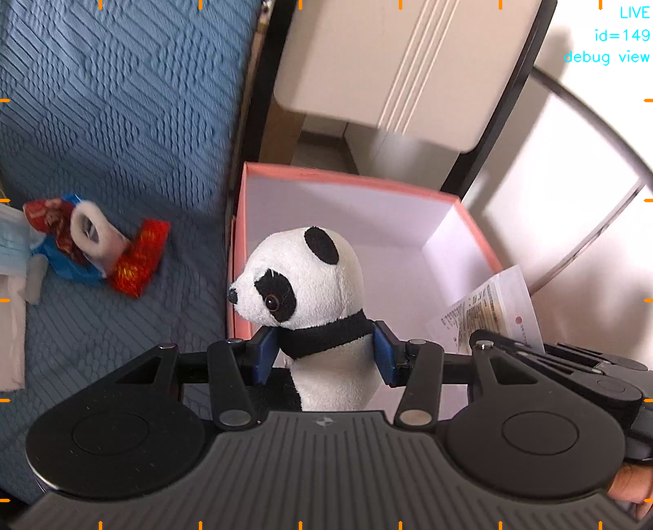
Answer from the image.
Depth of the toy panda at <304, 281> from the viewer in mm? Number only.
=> 123
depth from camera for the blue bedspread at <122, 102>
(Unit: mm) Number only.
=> 249
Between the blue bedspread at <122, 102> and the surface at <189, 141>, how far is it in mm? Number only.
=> 97
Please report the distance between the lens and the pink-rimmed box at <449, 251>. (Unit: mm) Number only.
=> 427
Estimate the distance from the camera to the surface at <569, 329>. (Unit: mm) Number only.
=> 335
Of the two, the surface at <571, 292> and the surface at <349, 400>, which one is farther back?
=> surface at <571, 292>
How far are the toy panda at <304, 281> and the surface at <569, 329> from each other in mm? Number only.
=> 431
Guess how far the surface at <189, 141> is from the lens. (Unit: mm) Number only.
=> 303
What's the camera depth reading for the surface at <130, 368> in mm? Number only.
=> 75
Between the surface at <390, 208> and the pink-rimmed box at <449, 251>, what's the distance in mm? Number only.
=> 110
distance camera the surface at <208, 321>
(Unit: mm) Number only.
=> 320
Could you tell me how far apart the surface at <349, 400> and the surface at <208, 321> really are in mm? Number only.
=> 239
